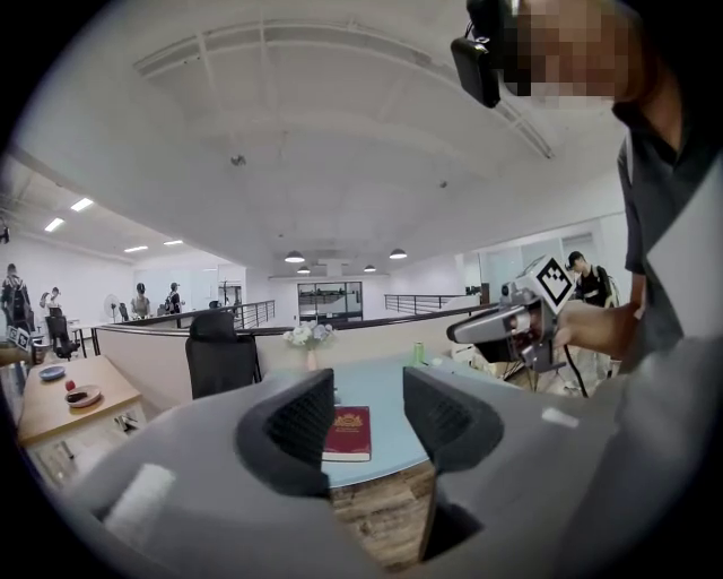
Question: What's the camera depth reading for the spot at pixel <456, 195>? No need to be exact.
Answer: 3.5 metres

Question: What depth does the camera see the red book at <349, 432> at? No need to be exact.
Answer: 0.4 metres

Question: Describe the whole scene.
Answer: A gripper with two dark jaws points towards a light blue table holding a dark red book and a vase of pale flowers. A person in a dark shirt stands on the right holding another gripper-like device with a black and white marker on it. Around them is a bright white room with a wooden table on the left, a black office chair, railings and several people in the background.

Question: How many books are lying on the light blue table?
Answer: Just one

Question: Checking: how far is the worktop at <385, 389> from my camera right now? No need to be exact.
Answer: 0.8 metres

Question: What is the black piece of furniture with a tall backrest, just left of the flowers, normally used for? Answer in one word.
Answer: Sitting

